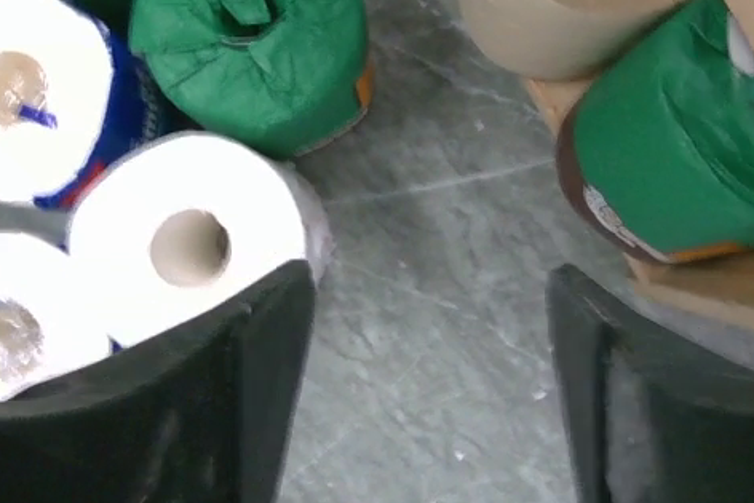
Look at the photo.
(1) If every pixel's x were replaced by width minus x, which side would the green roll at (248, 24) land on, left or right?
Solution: Right
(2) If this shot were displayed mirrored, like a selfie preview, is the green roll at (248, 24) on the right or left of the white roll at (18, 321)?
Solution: Left
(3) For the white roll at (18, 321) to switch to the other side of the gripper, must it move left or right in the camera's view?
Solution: Right
